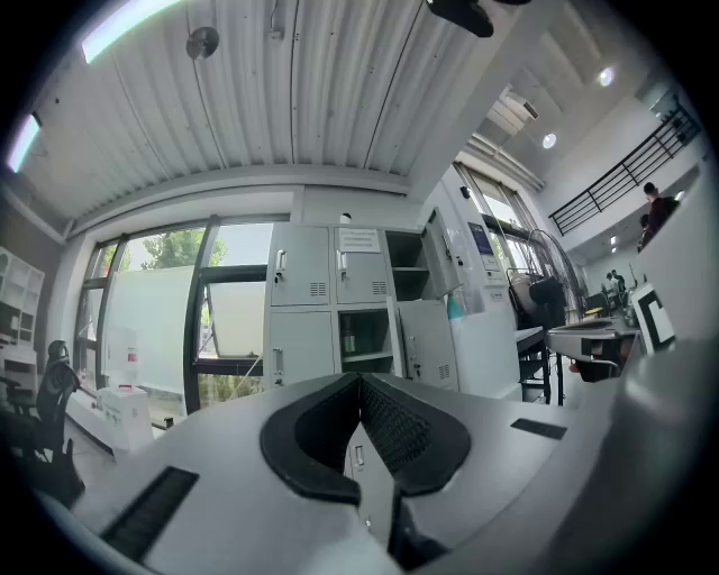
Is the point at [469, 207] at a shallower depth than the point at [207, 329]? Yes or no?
no
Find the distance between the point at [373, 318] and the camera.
The camera is 1.09 m from the point at [373, 318].
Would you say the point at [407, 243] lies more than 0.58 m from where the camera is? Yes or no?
yes
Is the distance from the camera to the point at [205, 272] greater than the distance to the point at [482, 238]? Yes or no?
no
